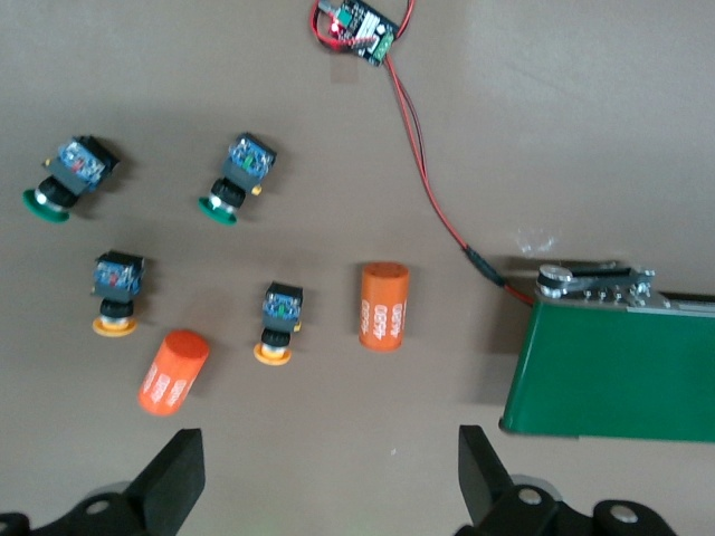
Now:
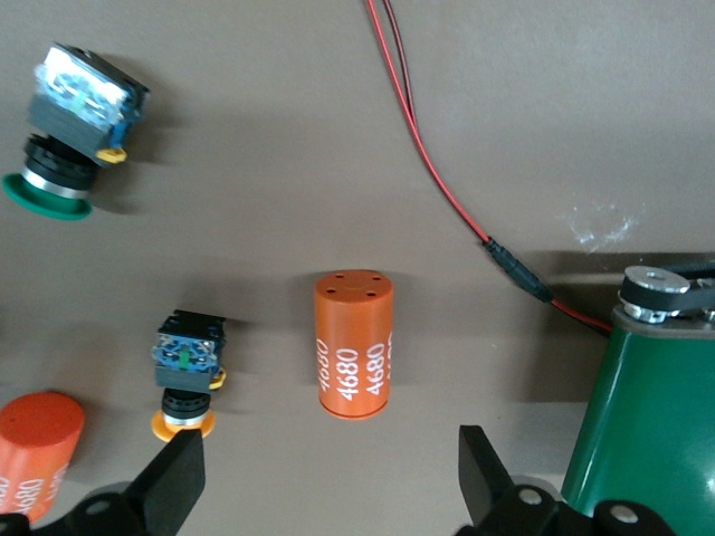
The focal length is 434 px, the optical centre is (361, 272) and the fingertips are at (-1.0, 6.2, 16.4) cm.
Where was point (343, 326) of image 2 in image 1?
[379, 292]
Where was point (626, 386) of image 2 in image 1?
[539, 336]
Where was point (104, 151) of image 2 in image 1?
[254, 188]
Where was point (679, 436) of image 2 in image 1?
[570, 370]
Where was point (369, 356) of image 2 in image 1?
[393, 312]
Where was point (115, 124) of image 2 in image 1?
[262, 174]
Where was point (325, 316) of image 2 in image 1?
[369, 286]
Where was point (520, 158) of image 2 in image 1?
[486, 199]
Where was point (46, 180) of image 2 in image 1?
[222, 202]
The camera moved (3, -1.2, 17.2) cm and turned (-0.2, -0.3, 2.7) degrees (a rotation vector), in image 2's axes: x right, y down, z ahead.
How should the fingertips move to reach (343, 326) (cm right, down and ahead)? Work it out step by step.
Match in image 1: (379, 292)
Lens distortion: small
With the camera's turn undone = (379, 292) rotated by (0.2, 0.3, -2.7) degrees = (382, 290)
Disparity in x = 382 - 343 = 39 px
Pixels from centre = 382 - 361 = 21 px
Depth = (focal length * move right - pixels from centre * move ahead) / disparity = (434 * 3 - 21 * 17.2) / 39 = (1302 - 361.2) / 39 = 940.8 / 39 = 24.1 cm
Right of the camera = (x - centre x) * depth / focal length = (343 - 361) * 24.1 / 434 = -1.0 cm
Down from the camera = (y - centre y) * depth / focal length = (326 - 272) * 24.1 / 434 = 3.0 cm
Offset = (right, down, depth) - fingertips = (-1.0, 3.0, 24.1) - (-1.0, 6.2, 16.4) = (0.0, -3.2, 7.7) cm
Between the fingers? no
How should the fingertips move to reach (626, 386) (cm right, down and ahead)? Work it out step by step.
Match in image 1: (539, 336)
Lens distortion: small
With the camera's turn undone = (539, 336) rotated by (0.2, 0.3, -2.7) degrees = (544, 326)
Disparity in x = 544 - 626 = -82 px
Pixels from centre = 544 - 361 = 183 px
Depth = (focal length * move right - pixels from centre * move ahead) / disparity = (434 * 3 - 183 * 17.2) / (-82) = (1302 - 3147.6) / (-82) = -1845.6 / (-82) = 22.5 cm
Right of the camera ≈ 13.9 cm
Down from the camera ≈ 6.0 cm
Offset = (right, down, depth) - fingertips = (13.9, 6.0, 22.5) - (-1.0, 6.2, 16.4) = (14.9, -0.2, 6.1) cm
Between the fingers? no
